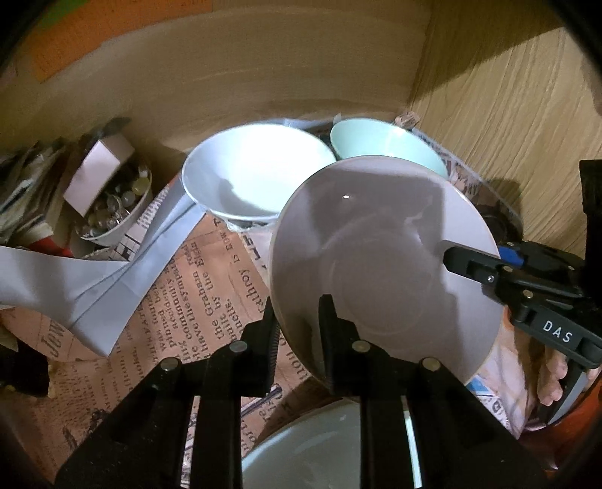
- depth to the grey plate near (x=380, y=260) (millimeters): 170
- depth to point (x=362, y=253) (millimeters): 170
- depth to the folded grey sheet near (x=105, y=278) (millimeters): 158
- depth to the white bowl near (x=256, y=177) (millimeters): 247
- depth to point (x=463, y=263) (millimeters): 127
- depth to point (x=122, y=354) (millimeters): 132
